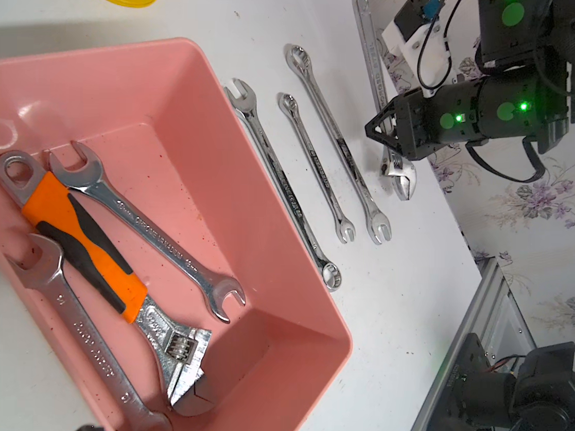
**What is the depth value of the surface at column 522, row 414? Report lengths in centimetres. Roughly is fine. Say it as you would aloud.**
Forty centimetres.

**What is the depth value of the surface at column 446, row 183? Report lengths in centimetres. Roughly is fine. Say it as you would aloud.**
Seventy-one centimetres.

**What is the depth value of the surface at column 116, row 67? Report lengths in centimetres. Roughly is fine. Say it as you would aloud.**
Twenty-one centimetres.

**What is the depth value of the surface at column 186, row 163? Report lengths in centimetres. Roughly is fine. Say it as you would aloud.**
Twenty-eight centimetres.

